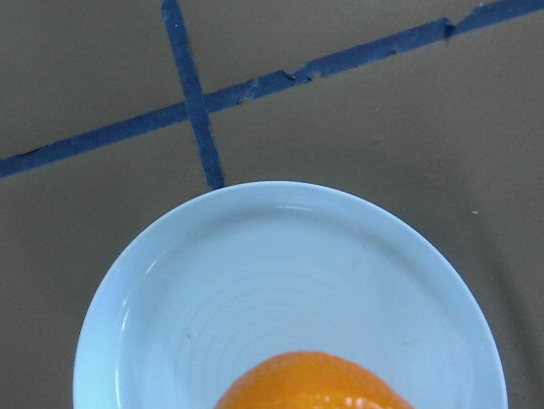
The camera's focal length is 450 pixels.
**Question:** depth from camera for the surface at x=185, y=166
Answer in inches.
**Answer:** Around 9.0 in.

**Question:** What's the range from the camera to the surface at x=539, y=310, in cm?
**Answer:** Around 20.0 cm.

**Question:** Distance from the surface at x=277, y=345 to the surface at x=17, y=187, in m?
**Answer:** Best guess: 0.164 m.

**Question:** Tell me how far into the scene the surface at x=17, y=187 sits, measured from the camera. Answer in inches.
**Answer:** Maybe 9.6 in.

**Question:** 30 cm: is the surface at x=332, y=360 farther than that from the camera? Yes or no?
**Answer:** No.

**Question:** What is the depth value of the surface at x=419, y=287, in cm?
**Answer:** Somewhere near 20.2 cm.

